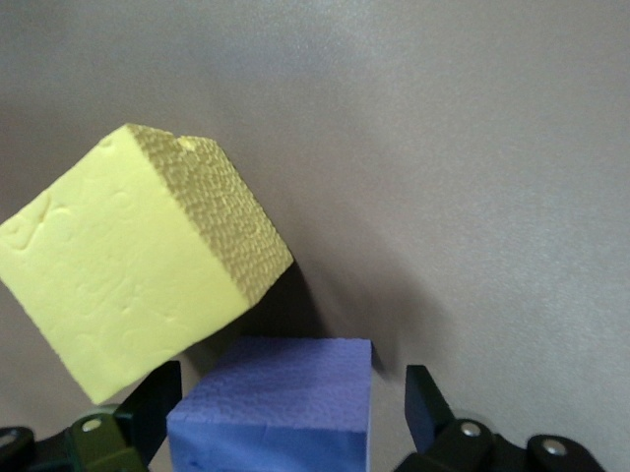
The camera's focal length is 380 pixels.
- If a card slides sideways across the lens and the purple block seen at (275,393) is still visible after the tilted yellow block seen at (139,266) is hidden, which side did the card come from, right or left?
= left
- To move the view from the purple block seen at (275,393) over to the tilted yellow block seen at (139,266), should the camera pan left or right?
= left
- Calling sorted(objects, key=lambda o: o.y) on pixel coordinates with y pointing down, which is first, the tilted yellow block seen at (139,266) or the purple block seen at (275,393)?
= the tilted yellow block
